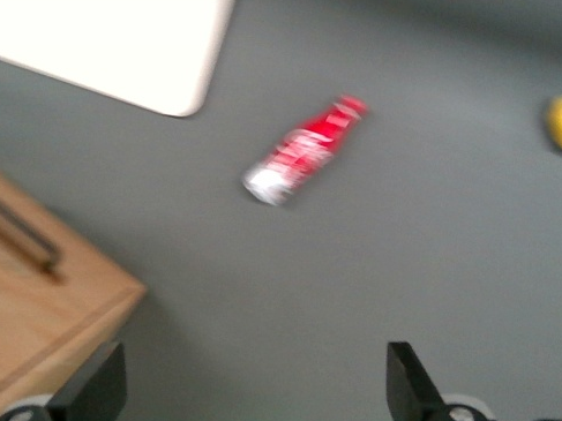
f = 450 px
Prompt: In three-dimensional space, how far apart are the cabinet @ (31, 307) and the spot at pixel (99, 98)?
Response: 313 mm

Prompt: Can you measure the spot at pixel (112, 44) to the spot at pixel (480, 128)?
Response: 543 mm

Prompt: Hey, which is nearer the camera, the spot at pixel (99, 98) or the cabinet @ (31, 307)?
Response: the cabinet @ (31, 307)

Prompt: Could you estimate how far the spot at pixel (480, 128) is from the camera?
Response: 624 mm

Prompt: Tell me how far into the scene the spot at pixel (544, 272) sits, measured from the camera.
Response: 655 mm

